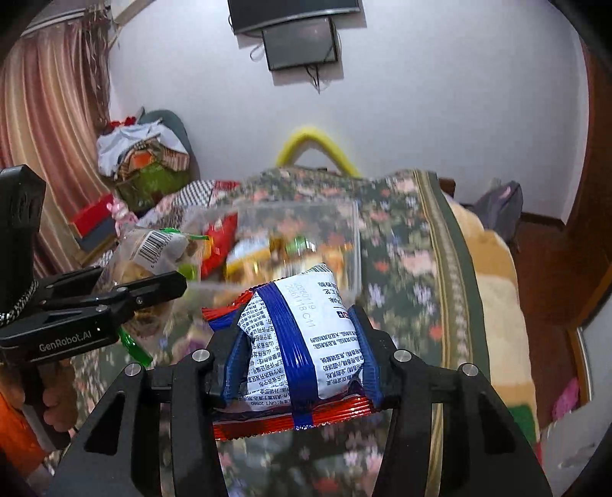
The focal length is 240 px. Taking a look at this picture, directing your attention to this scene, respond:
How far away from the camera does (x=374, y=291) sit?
285mm

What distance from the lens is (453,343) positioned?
199 millimetres

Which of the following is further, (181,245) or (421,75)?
(421,75)

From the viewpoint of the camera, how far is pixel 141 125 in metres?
1.300

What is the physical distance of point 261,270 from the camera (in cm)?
26.3

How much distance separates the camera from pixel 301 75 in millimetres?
1078

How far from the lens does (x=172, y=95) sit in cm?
127.2

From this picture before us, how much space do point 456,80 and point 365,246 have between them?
4.342 ft

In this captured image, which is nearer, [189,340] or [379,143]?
[189,340]

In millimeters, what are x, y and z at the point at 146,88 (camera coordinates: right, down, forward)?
(-1226, -1329, 1243)

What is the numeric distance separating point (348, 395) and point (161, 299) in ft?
0.396

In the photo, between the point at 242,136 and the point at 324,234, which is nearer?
the point at 324,234

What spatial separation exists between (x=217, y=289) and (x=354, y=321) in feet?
0.558

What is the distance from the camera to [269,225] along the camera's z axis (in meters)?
0.363

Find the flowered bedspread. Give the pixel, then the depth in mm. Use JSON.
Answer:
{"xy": [413, 267], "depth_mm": 302}

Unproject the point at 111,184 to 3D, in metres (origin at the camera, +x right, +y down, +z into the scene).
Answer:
(-1.400, -0.520, 1.302)

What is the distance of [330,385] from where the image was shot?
0.078 metres

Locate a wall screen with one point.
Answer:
[302,42]

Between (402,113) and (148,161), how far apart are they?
5.345ft
